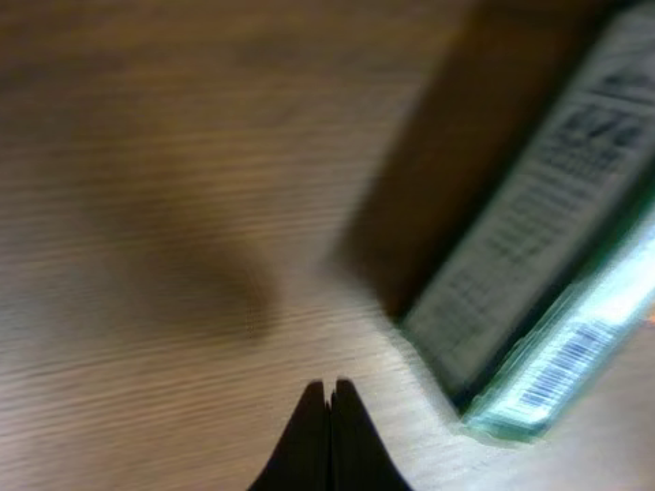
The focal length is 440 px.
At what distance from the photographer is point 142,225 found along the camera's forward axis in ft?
0.291

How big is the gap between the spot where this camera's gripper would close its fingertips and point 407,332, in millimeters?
26

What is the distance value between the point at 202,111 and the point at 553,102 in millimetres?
76

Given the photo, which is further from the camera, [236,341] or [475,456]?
[475,456]

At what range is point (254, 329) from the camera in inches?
4.13

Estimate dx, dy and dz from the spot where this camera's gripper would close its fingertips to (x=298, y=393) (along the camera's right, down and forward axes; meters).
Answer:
(-0.008, 0.005, 0.021)

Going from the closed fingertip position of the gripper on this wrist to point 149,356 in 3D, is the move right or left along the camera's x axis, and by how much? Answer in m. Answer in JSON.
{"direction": "left", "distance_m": 0.041}

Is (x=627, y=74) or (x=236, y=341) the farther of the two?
(x=236, y=341)

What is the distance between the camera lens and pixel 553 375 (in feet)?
0.290

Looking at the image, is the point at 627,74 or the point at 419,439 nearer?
the point at 627,74

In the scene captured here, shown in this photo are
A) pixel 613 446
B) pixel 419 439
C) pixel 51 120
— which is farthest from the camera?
pixel 613 446

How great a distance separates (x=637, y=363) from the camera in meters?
0.151

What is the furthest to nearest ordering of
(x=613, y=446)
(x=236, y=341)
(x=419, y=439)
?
(x=613, y=446), (x=419, y=439), (x=236, y=341)

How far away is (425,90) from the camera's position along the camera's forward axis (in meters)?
0.093

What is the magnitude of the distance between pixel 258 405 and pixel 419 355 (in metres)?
0.044

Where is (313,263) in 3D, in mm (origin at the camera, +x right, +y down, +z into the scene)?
(-3, 4, 102)

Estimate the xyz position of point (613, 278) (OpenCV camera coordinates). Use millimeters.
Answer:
(53, 6, 81)

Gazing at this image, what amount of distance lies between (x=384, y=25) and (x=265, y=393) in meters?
0.089

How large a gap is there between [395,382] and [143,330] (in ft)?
0.222

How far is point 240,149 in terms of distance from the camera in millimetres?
88

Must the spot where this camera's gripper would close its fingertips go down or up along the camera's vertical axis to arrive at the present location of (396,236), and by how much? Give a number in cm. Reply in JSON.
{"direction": "up", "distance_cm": 3.6}

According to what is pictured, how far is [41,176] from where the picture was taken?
8.1 cm

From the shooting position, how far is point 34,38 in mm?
73

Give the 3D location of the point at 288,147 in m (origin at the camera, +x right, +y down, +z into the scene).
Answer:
(-0.008, -0.020, 0.090)

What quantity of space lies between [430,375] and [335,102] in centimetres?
6.2

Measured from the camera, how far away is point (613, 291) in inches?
3.24

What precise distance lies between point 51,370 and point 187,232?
0.043m
